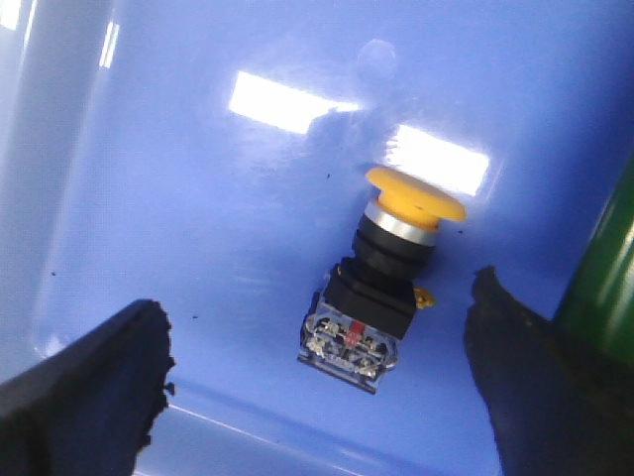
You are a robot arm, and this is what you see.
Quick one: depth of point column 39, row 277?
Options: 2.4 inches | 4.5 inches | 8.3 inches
8.3 inches
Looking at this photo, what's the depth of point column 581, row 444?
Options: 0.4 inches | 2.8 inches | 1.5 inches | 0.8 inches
2.8 inches
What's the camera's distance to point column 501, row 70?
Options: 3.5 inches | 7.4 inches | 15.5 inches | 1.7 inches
7.4 inches
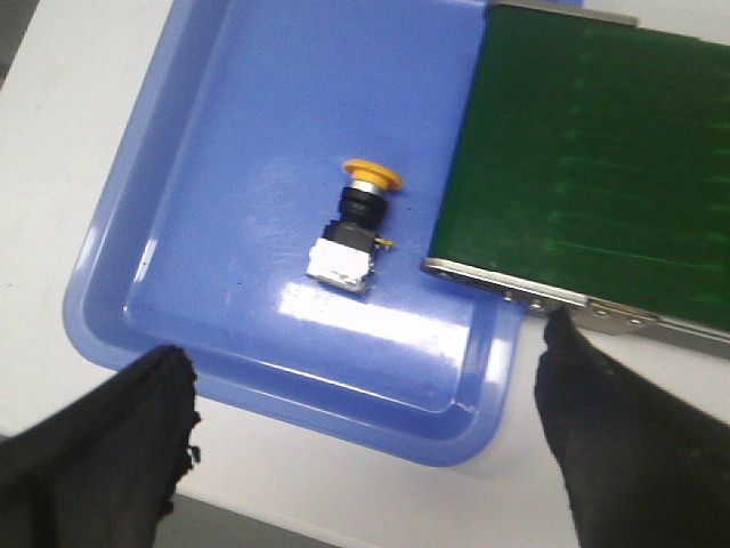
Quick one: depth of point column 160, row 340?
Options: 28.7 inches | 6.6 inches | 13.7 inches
13.7 inches
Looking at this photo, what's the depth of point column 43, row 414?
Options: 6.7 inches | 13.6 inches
13.6 inches
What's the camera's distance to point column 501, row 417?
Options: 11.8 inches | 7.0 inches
11.8 inches
